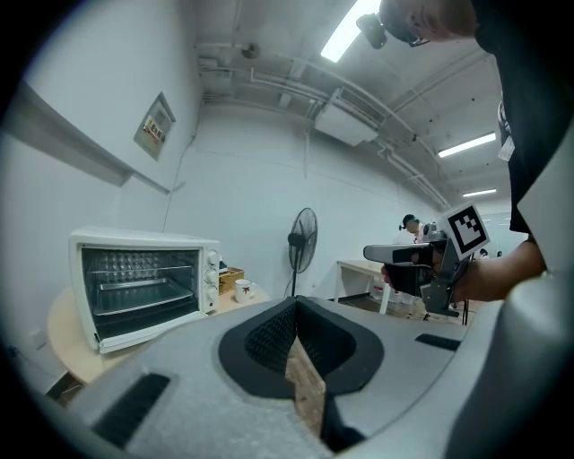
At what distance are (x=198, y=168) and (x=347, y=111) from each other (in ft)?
7.383

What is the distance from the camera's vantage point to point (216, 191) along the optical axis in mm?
1624

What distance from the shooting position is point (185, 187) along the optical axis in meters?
1.474

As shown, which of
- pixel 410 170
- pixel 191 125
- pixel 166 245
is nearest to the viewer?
pixel 166 245

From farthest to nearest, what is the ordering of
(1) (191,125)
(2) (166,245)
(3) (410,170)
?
(3) (410,170) → (1) (191,125) → (2) (166,245)

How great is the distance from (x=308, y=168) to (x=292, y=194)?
20.62 inches

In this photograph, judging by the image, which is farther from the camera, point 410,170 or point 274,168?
point 410,170

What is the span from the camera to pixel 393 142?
2.137m

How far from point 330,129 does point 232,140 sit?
1557 mm

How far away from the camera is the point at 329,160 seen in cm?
217.2

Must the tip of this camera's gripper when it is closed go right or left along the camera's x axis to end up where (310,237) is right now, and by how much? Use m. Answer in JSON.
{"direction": "right", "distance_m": 0.257}

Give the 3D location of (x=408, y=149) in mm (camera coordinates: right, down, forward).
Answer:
(2735, -1873, 2297)

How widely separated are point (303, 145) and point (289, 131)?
1.131 feet

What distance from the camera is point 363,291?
2364 millimetres

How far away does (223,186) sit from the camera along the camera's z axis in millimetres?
1658

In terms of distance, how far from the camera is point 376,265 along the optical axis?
1.775 meters

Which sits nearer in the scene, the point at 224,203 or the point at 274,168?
the point at 224,203

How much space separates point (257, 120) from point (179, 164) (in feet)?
4.447

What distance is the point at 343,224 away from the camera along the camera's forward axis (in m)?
2.206

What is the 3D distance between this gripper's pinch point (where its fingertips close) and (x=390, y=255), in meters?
0.159

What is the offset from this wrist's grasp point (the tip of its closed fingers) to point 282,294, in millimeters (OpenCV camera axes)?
(-142, 907, 1767)

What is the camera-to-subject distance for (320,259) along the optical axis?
6.778ft

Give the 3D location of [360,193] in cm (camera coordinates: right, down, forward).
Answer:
(129.2, -67.9, 234.6)

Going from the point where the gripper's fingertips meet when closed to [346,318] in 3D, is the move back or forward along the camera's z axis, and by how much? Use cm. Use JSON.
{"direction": "back", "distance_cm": 4.1}

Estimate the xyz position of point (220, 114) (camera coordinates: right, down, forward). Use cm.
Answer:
(-111.8, -181.6, 161.1)

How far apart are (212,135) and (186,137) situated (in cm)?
36.3
